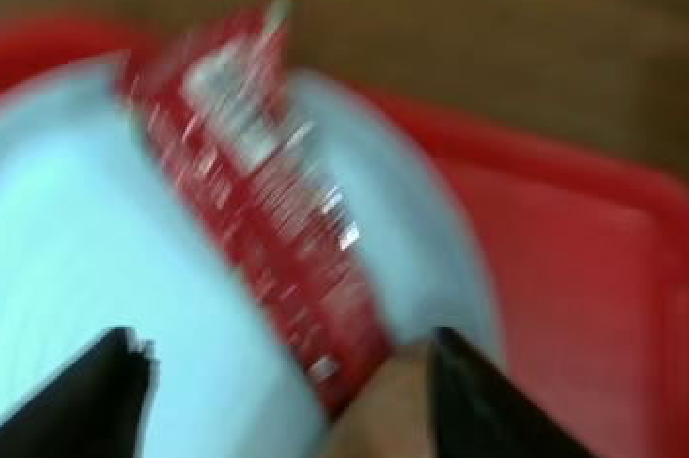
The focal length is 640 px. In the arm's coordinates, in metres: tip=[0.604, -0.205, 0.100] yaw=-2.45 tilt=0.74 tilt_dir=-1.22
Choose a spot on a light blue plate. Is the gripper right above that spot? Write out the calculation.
Light blue plate: pixel (38, 248)
Where the gripper would land: (189, 324)
Offset right in the image ≈ -0.043 m
Offset up in the image ≈ 0.020 m
Image right, in the arm's axes = (cos(yaw), sin(yaw)) = (cos(-2.45), sin(-2.45)) = (-0.770, -0.638)
Image up, in the arm's axes = (-sin(yaw), cos(yaw)) = (0.638, -0.770)
Move = offset right · image right + offset up · image up = -0.043 · (-0.770, -0.638) + 0.020 · (0.638, -0.770) = (0.046, 0.012) m
Goal = tip + move = (0.604, -0.205) + (0.046, 0.012) = (0.650, -0.193) m
Distance to move = √(0.046² + 0.012²) = 0.048 m
Lined up (within 0.02 m)? 0.048 ≥ 0.02, so no
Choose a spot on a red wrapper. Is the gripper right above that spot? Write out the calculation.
Red wrapper: pixel (223, 125)
Where the gripper would land: (189, 324)
Offset right in the image ≈ 0.004 m
Offset up in the image ≈ 0.055 m
Image right, in the arm's axes = (cos(yaw), sin(yaw)) = (cos(-2.45), sin(-2.45)) = (-0.770, -0.638)
Image up, in the arm's axes = (-sin(yaw), cos(yaw)) = (0.638, -0.770)
Move = offset right · image right + offset up · image up = 0.004 · (-0.770, -0.638) + 0.055 · (0.638, -0.770) = (0.032, -0.045) m
Goal = tip + move = (0.604, -0.205) + (0.032, -0.045) = (0.636, -0.250) m
Distance to move = √(0.032² + (-0.045)²) = 0.055 m
Lined up (within 0.02 m)? 0.055 ≥ 0.02, so no
